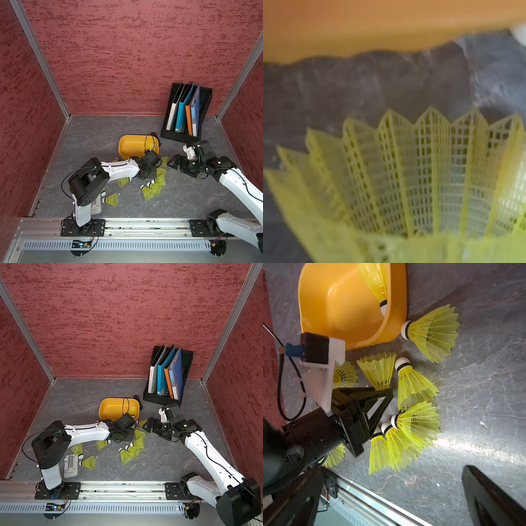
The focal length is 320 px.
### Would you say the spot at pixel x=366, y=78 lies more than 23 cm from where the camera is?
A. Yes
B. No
B.

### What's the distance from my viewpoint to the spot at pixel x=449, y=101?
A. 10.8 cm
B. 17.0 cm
A.

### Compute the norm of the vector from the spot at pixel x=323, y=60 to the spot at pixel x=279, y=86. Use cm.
1.5 cm

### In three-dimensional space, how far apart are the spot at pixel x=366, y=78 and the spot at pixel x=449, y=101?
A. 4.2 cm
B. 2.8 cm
B.

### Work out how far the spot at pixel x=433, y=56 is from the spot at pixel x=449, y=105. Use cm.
1.6 cm

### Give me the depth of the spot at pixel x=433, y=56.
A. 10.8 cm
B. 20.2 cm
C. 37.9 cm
A.

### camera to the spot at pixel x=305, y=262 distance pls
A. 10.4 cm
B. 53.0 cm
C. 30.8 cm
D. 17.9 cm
A.

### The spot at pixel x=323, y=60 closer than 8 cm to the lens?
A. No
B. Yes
A.

